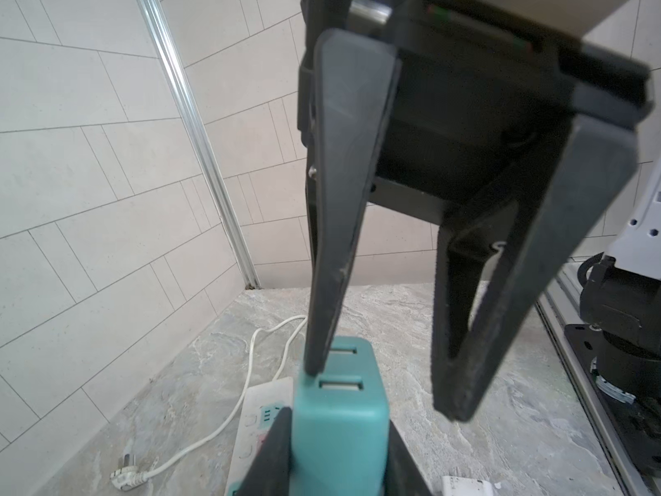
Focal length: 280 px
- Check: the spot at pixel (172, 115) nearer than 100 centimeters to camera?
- yes
